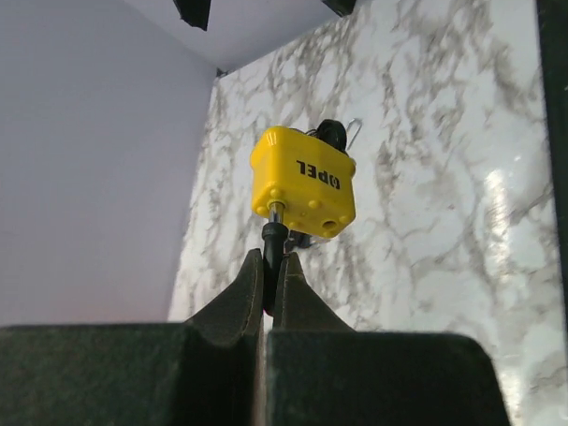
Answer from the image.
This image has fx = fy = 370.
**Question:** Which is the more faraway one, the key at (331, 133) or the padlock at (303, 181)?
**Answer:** The key, by depth.

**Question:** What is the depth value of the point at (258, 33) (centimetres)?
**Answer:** The depth is 83.6 centimetres.

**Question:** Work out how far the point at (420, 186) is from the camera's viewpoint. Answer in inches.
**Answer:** Roughly 19.7 inches.

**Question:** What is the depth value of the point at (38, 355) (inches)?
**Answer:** That's 1.3 inches.

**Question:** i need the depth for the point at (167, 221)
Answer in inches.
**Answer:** About 32.9 inches.

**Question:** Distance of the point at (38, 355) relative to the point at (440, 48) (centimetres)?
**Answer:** roughly 62.5 centimetres

